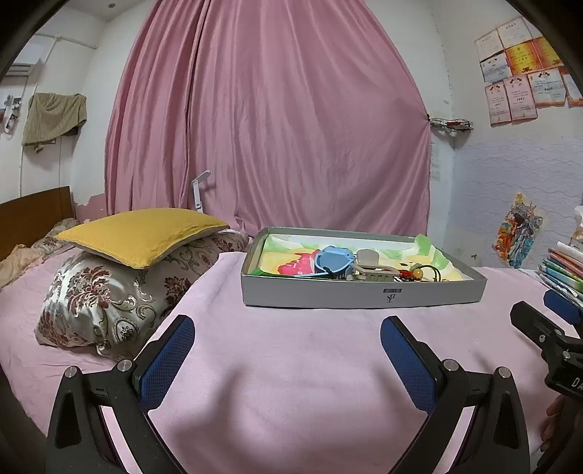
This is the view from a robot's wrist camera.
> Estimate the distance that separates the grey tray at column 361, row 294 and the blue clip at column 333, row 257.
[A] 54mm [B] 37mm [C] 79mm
[C] 79mm
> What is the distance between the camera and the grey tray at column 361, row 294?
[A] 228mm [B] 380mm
[A] 228mm
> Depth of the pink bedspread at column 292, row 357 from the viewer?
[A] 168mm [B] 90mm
[A] 168mm
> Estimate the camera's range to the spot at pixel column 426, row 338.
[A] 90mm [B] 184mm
[B] 184mm
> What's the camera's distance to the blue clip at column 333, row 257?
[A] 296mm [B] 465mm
[A] 296mm
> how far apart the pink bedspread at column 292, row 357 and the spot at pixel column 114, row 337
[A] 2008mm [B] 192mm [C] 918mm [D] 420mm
[D] 420mm
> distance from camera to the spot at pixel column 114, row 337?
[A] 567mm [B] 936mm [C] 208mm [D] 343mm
[D] 343mm
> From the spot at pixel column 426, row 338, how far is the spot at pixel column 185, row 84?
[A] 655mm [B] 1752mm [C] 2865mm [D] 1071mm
[B] 1752mm
